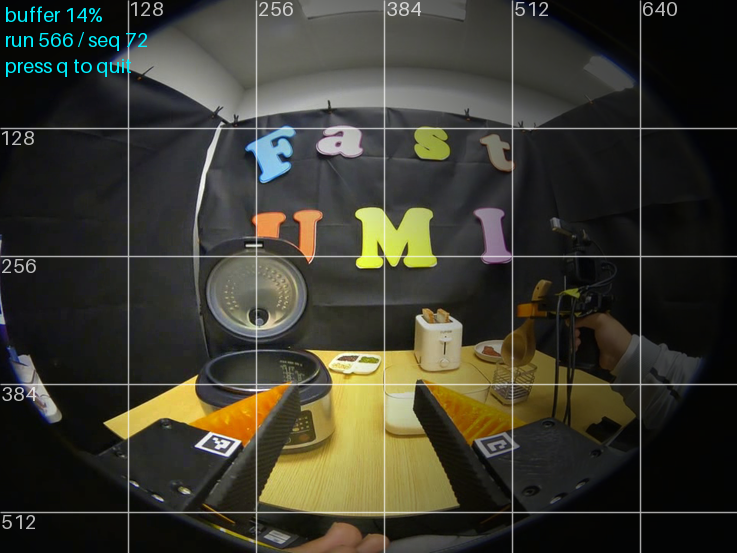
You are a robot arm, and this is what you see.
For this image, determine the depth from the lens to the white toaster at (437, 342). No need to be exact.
63 cm
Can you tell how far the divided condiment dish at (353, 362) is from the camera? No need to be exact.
72 cm
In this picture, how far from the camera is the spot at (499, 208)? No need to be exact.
94 cm
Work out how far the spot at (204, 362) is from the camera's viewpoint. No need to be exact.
90 cm
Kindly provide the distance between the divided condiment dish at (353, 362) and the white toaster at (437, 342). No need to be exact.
28 cm
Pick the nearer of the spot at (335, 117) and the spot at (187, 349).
the spot at (187, 349)
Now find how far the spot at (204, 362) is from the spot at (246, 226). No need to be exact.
75 cm
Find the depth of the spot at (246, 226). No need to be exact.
97 cm
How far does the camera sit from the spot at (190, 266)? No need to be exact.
88 cm
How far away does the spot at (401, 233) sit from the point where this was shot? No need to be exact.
99 cm
